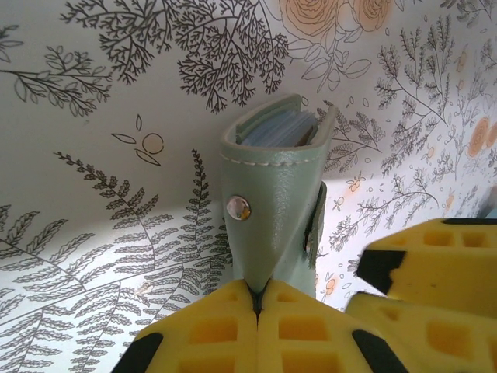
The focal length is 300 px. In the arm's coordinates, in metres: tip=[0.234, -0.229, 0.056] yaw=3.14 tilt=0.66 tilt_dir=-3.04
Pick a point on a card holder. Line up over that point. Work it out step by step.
Card holder: pixel (273, 188)
Spot straight below the gripper: (192, 239)
Offset right in the picture ≈ -0.001 m
Offset up in the picture ≈ 0.040 m
Picture right, in the arm's axes = (cos(yaw), sin(yaw)) = (cos(3.14), sin(3.14)) = (-1.000, 0.002)
Picture up, in the arm's axes = (-sin(yaw), cos(yaw)) = (-0.002, -1.000)
Move = offset right × picture right + offset up × picture up = -0.001 × (-1.000, 0.002) + 0.040 × (-0.002, -1.000) = (0.001, -0.040) m
Goal = tip + move = (0.234, -0.229) + (0.001, -0.040) = (0.235, -0.269) m
Distance to move = √(0.001² + (-0.040)²) = 0.040 m
Lined up before moving (within 0.02 m)? 0.040 ≥ 0.02, so no
